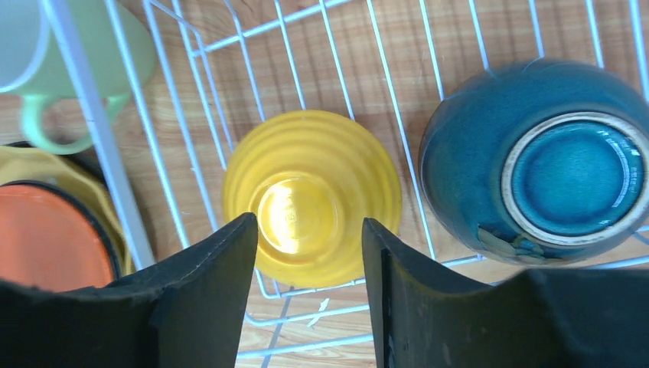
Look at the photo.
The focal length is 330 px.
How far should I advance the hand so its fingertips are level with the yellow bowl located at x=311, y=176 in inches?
approximately 1.3 inches
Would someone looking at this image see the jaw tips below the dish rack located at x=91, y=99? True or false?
true
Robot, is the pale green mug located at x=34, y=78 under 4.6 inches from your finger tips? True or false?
false
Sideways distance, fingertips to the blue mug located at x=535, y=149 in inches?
4.0 inches right
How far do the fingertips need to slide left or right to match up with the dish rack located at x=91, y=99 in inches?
4.1 inches left
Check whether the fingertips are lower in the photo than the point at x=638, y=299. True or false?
false
